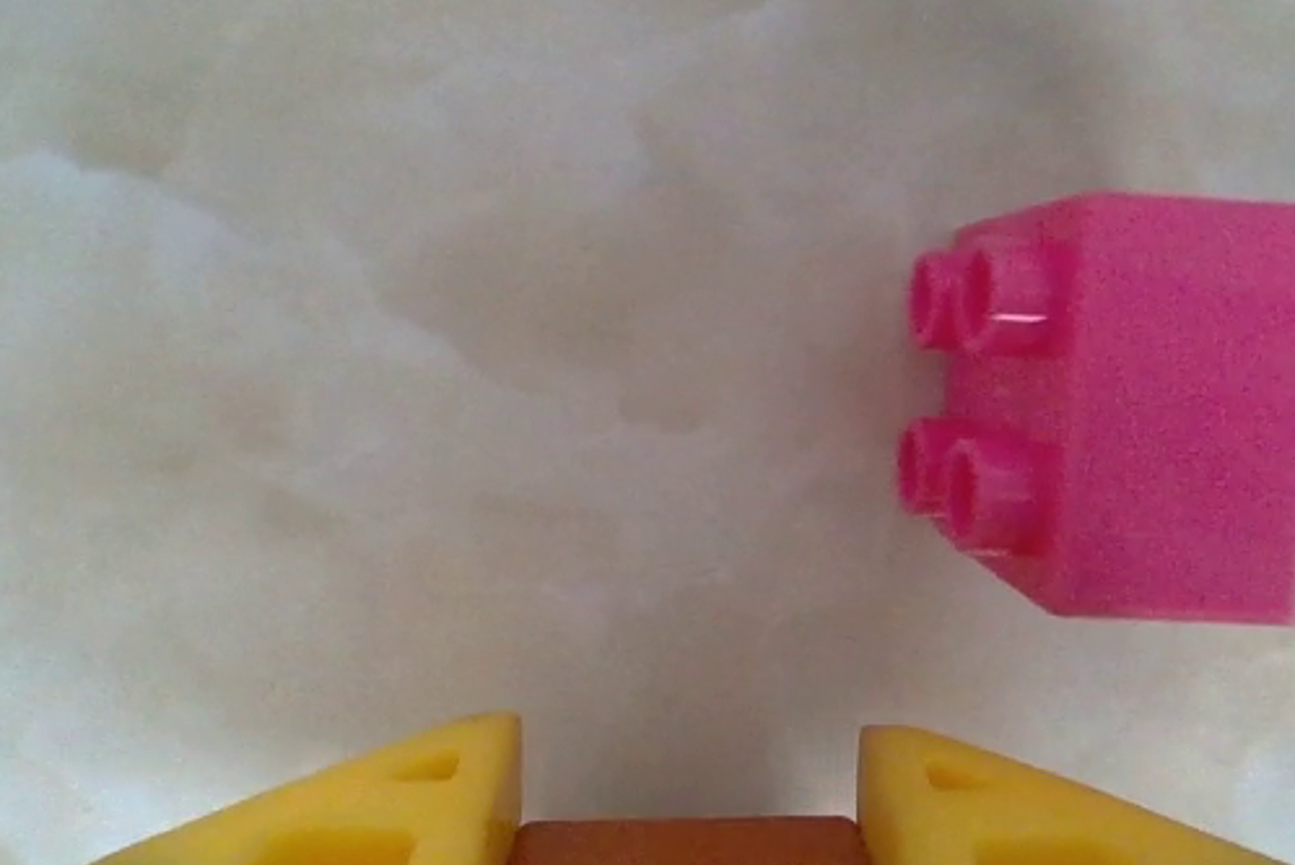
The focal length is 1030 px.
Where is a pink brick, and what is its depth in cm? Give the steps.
Pixel: (1112, 458)
Opposite edges: (1098, 614), (1126, 197)
Size in pixels = √((1126 - 1098)² + (614 - 197)²) = 418 px
Physical size ≈ 3.1 cm
Depth = focal length · physical size / size in pixels = 1030 · 3.1 / 418 = 7.6 cm
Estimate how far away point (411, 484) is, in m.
0.104
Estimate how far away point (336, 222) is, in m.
0.101
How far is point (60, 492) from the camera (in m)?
0.102
